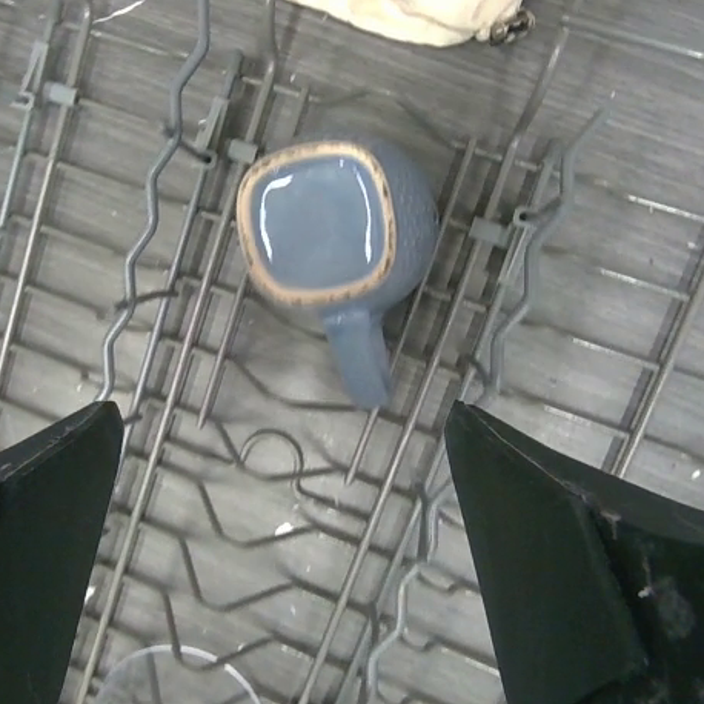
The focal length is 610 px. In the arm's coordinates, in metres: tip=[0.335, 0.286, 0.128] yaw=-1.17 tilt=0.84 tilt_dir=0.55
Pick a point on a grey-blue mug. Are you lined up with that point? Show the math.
Grey-blue mug: at (337, 215)
Going straight down, the gripper lands at: (328, 374)
Offset right in the image ≈ 0.012 m
Offset up in the image ≈ 0.051 m
Image right, in the arm's axes = (cos(yaw), sin(yaw)) = (cos(-1.17), sin(-1.17)) = (0.390, -0.921)
Image up, in the arm's axes = (-sin(yaw), cos(yaw)) = (0.921, 0.390)
Move = offset right × image right + offset up × image up = 0.012 × (0.390, -0.921) + 0.051 × (0.921, 0.390) = (0.052, 0.009) m
Goal = tip + move = (0.335, 0.286) + (0.052, 0.009) = (0.387, 0.295) m
Length of the move = √(0.052² + 0.009²) = 0.053 m
Lined up (within 0.02 m)? 0.053 ≥ 0.02, so no
